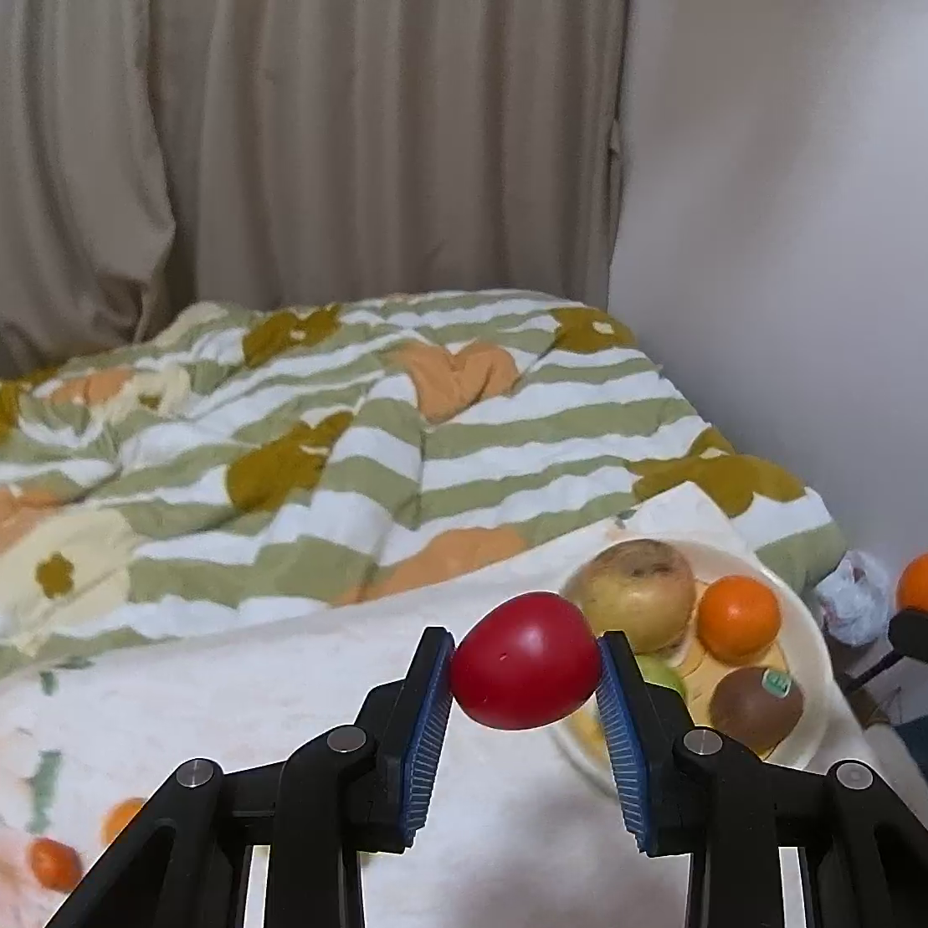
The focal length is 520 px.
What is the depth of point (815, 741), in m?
0.25
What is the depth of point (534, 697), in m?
0.10
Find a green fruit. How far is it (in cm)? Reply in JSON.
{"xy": [662, 670], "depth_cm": 26.8}
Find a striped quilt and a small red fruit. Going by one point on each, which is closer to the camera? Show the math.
Striped quilt: at (234, 469), depth: about 64.1 cm
Small red fruit: at (527, 663), depth: about 10.5 cm
Compare the depths: 10.5 < 64.1
Answer: small red fruit
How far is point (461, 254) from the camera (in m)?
1.27
